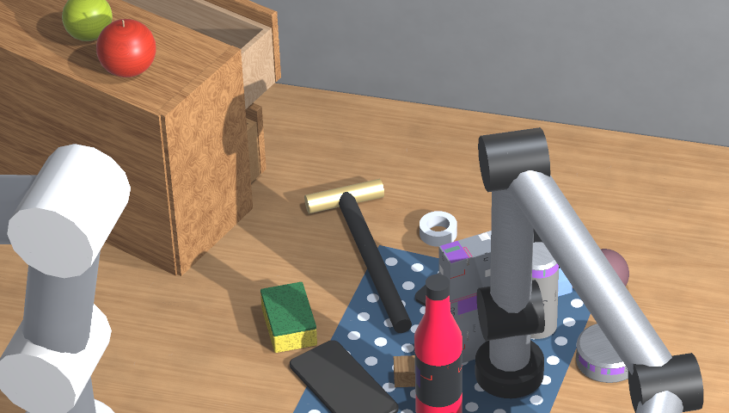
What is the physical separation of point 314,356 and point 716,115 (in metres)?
0.738

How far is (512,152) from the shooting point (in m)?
3.011

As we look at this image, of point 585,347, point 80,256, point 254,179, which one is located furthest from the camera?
point 254,179

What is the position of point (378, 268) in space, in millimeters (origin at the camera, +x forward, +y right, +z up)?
(3425, 19, -84)

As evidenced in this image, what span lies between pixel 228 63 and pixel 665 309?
67.4 cm

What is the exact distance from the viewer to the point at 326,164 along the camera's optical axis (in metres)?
3.627

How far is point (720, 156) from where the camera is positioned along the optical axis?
11.868 feet

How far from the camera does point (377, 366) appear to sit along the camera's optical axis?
332.0cm

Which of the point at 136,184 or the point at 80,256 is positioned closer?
the point at 80,256

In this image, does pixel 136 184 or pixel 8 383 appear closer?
pixel 8 383

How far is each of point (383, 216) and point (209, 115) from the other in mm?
323

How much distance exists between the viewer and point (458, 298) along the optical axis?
127.51 inches

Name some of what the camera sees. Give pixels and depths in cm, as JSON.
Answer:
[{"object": "block", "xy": [404, 371], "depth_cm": 327.2}, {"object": "hammer", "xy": [364, 241], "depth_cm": 346.6}]

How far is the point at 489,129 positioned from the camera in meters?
3.676

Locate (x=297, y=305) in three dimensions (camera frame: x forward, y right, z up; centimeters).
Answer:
(335.9, -8.9, -13.2)

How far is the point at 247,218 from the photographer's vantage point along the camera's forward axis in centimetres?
354.5

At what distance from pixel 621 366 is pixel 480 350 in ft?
0.609

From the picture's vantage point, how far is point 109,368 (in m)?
3.332
